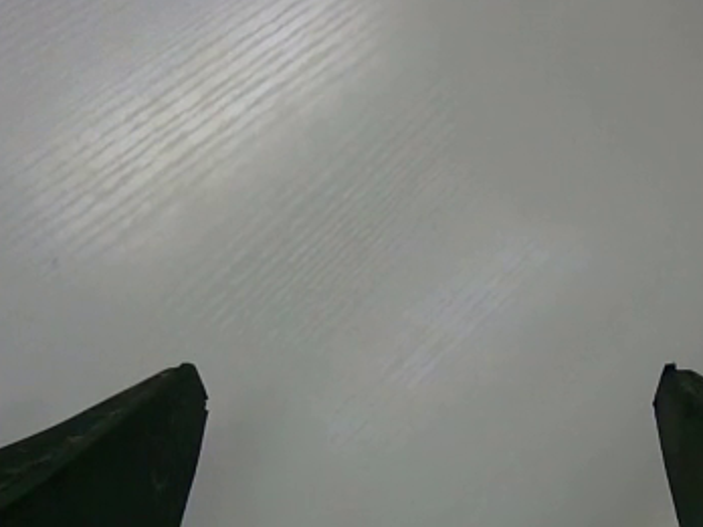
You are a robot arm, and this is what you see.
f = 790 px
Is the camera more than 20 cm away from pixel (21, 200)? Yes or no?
yes
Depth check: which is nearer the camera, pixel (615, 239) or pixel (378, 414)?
pixel (378, 414)
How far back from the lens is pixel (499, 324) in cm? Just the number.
37.1
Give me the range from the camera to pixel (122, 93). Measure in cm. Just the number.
30.9
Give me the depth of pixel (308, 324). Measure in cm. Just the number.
33.4
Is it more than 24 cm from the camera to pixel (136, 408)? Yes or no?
no
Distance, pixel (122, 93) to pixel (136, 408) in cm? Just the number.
20.7
